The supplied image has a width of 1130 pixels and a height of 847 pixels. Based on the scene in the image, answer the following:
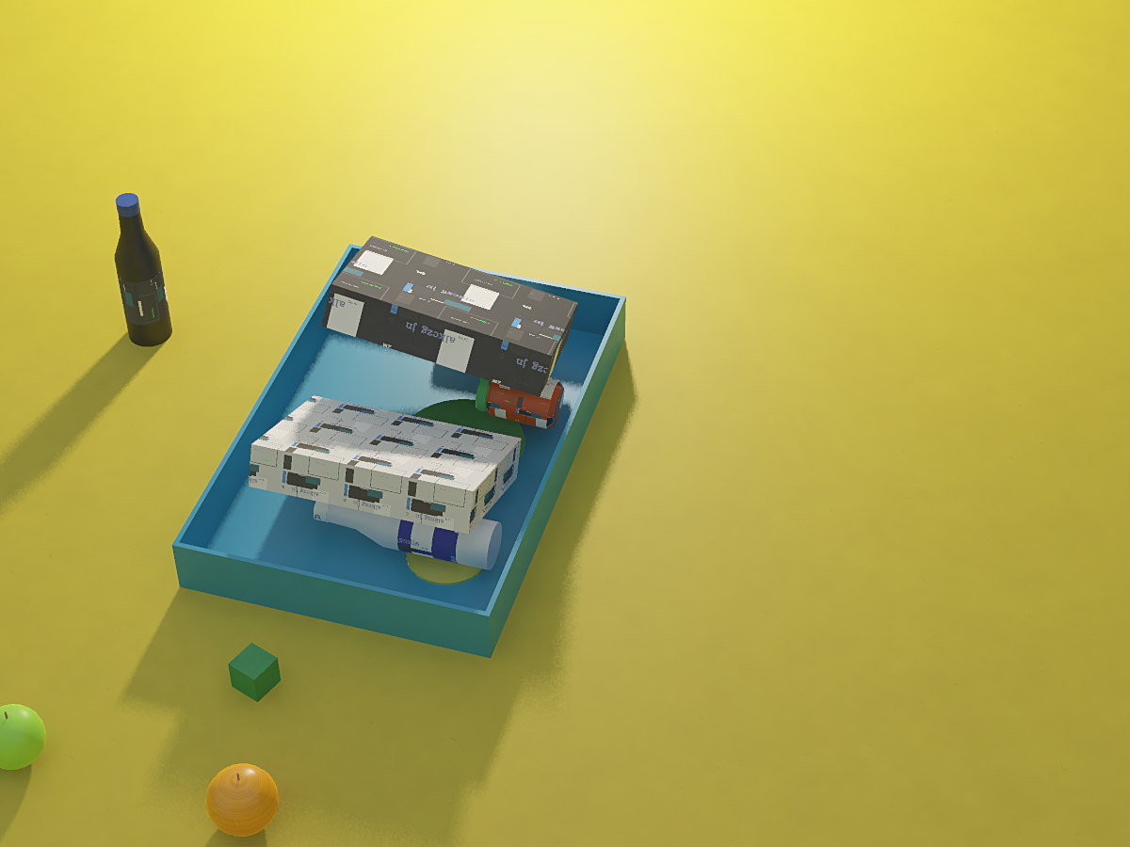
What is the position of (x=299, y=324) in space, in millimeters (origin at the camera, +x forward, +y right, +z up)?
(2983, -368, 138)

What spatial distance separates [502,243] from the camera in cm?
311.3

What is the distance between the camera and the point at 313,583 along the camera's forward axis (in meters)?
2.55

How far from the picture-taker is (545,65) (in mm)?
3442

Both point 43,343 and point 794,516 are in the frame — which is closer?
point 794,516

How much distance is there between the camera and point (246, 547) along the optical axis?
8.766 ft

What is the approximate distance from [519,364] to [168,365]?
1.750 ft

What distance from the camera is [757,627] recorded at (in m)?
2.58

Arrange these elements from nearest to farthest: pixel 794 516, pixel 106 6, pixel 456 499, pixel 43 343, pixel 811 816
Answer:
1. pixel 811 816
2. pixel 456 499
3. pixel 794 516
4. pixel 43 343
5. pixel 106 6

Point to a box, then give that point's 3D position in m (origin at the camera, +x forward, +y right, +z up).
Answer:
[450,314], at (2.711, -0.144, 0.137)

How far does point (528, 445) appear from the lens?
280.3 centimetres

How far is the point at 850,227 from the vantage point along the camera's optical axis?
3.14 meters

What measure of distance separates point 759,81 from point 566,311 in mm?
772

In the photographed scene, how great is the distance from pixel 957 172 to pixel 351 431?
1097mm

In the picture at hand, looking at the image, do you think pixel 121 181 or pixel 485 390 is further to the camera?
pixel 121 181

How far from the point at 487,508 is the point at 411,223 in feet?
2.22

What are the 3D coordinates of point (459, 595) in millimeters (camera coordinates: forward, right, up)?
(2613, -129, -209)

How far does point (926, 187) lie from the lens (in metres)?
3.21
